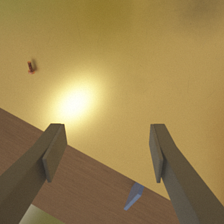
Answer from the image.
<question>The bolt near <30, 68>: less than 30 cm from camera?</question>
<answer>No</answer>
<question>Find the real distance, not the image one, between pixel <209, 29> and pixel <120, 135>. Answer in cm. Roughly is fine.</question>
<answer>23 cm</answer>
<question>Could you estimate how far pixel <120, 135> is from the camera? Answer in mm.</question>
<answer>Maybe 375 mm.</answer>
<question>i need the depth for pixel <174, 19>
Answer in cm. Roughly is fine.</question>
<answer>Looks like 22 cm.</answer>
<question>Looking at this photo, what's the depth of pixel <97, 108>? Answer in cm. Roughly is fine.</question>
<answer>It's about 36 cm away.</answer>
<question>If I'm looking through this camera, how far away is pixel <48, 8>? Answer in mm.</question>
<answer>Around 276 mm.</answer>
